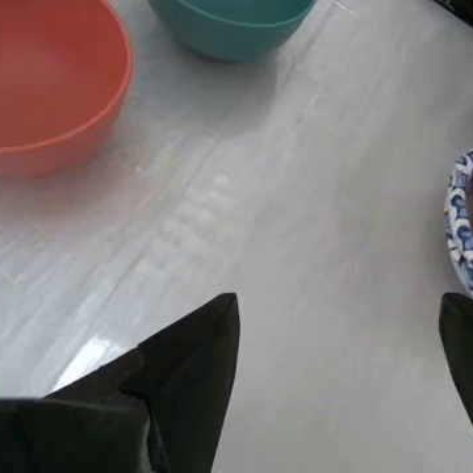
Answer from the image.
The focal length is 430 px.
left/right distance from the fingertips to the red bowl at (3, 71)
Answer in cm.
Around 22.7 cm left.
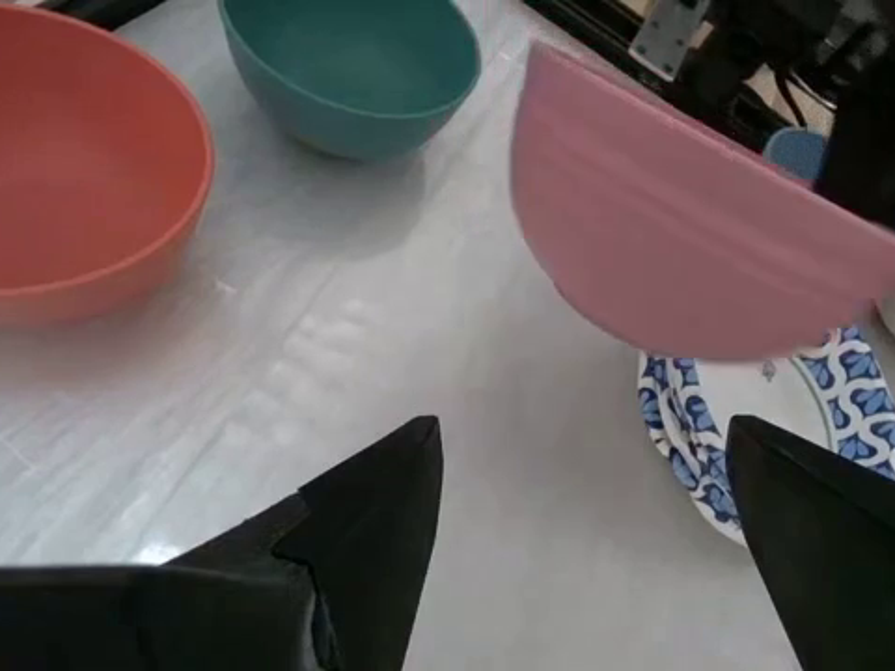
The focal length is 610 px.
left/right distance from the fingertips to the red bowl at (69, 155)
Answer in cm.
Around 25.0 cm left.
